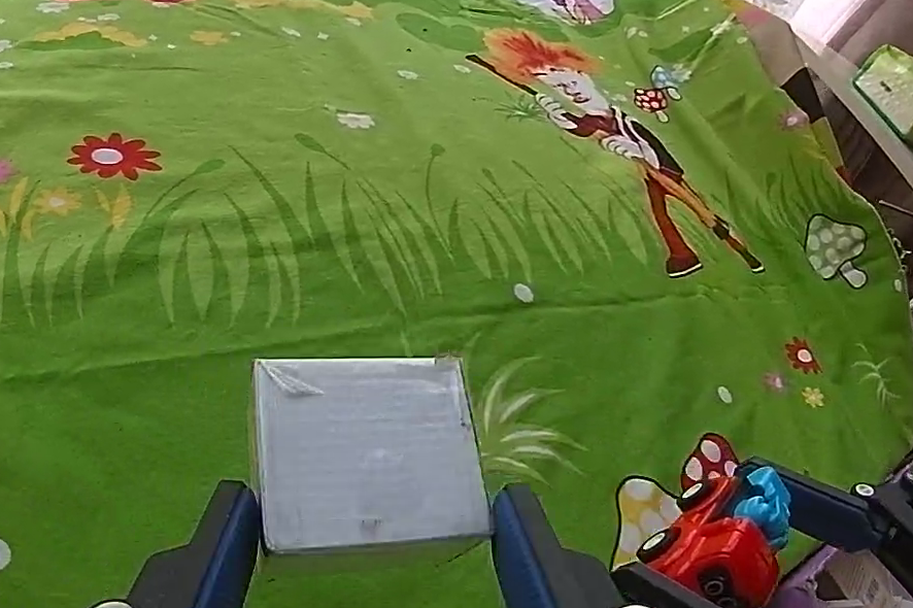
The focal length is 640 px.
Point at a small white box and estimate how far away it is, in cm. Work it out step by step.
Position in the image: (368, 457)
Edge pixels: (256, 460), (477, 456)
Size in pixels = sqrt((477 - 256)^2 + (460 - 456)^2) = 221 px
True size ≈ 4.3 cm
Depth = focal length * true size / size in pixels = 640 * 4.3 / 221 = 12.5 cm
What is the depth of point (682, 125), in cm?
44.8
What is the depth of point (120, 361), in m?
0.199
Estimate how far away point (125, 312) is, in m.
0.210
